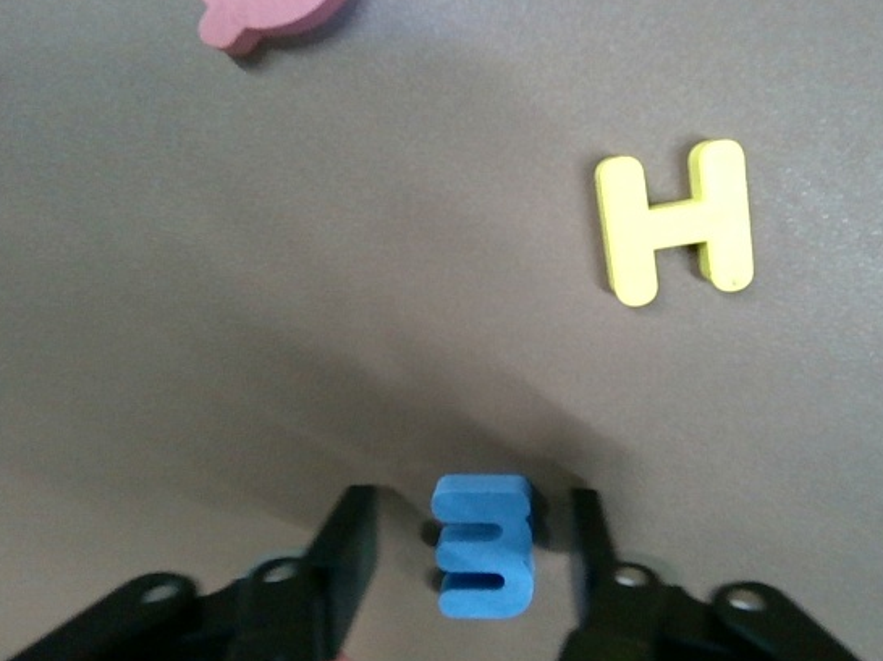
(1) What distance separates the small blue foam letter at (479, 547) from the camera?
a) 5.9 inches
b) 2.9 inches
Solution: a
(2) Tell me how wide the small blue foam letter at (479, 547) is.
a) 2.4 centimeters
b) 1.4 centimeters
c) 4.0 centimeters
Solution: a
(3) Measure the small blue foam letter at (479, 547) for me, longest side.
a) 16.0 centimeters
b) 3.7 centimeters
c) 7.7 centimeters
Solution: b
